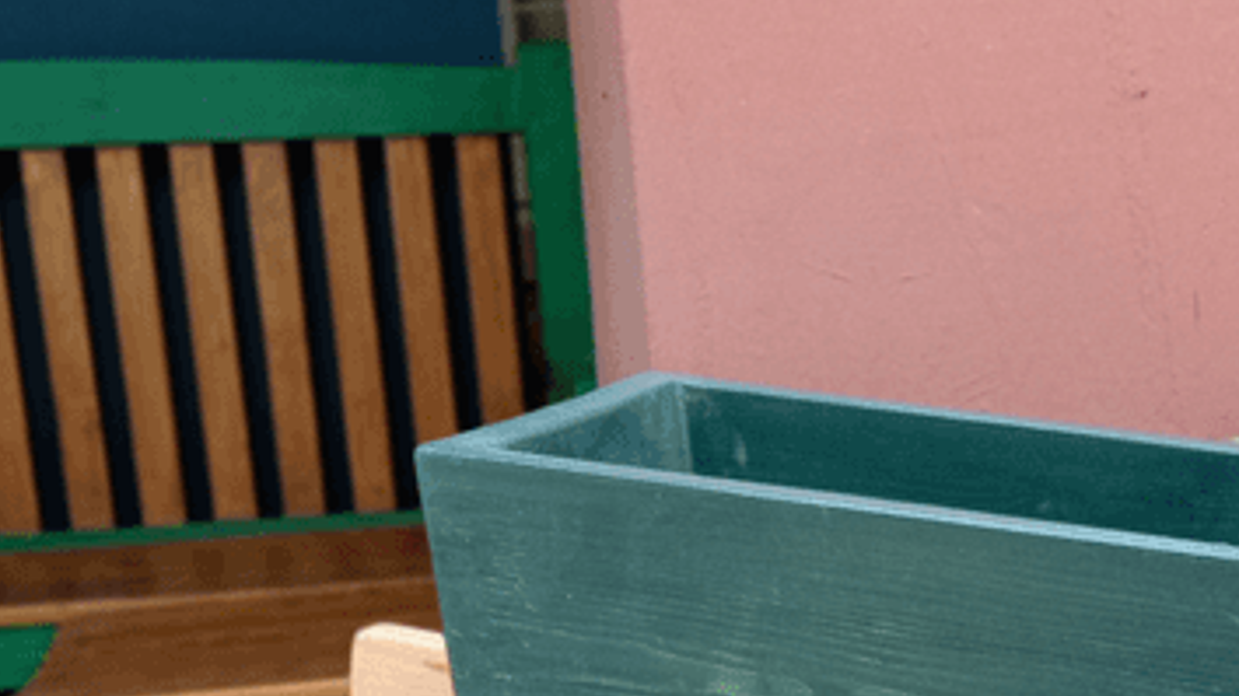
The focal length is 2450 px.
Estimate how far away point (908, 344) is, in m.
1.158
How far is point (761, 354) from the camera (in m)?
1.149
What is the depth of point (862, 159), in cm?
114.0
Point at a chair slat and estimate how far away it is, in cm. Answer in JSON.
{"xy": [68, 337], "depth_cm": 232.4}
